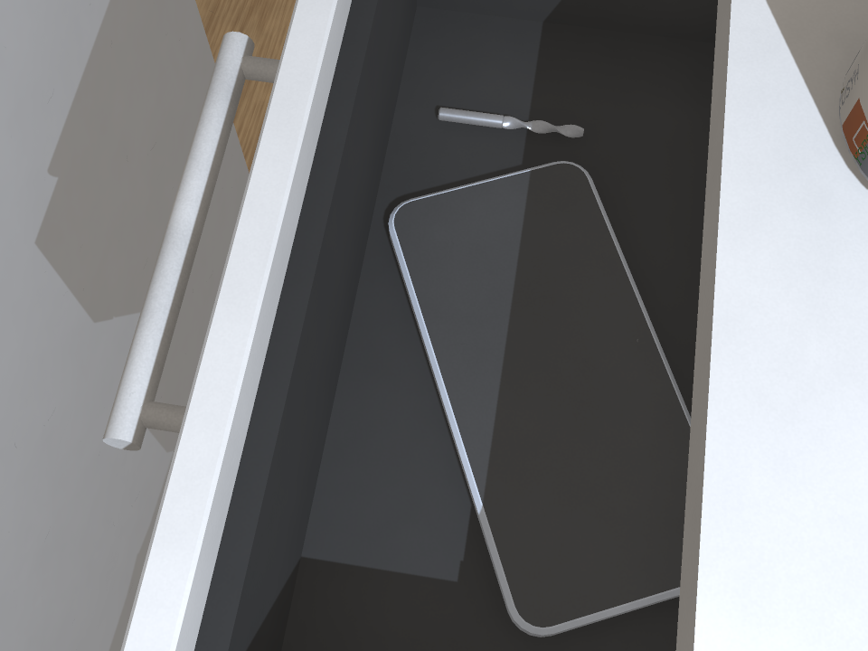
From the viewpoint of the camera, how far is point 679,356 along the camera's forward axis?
0.361 meters

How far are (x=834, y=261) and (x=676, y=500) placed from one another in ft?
0.369

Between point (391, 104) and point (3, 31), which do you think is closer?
point (391, 104)

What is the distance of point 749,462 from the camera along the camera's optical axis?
0.744 ft

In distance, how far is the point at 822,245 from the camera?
248 mm

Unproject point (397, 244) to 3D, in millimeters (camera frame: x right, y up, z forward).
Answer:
(-13, 29, 370)

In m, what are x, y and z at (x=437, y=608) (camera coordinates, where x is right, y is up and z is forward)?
(0.001, -0.089, 0.327)

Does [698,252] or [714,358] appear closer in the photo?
[714,358]

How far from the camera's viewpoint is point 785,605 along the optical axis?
0.215 meters

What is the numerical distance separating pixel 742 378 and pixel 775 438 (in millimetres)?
15

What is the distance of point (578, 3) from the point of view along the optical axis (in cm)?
40.7

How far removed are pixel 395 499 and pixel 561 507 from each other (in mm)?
54

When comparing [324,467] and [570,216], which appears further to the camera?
[570,216]

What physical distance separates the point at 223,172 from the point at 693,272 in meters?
1.198

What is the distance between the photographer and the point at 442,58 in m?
0.413

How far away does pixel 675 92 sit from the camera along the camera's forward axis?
0.405 metres

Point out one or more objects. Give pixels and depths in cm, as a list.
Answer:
- phone [551,392]: 34.7 cm

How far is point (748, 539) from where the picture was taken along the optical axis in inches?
8.67
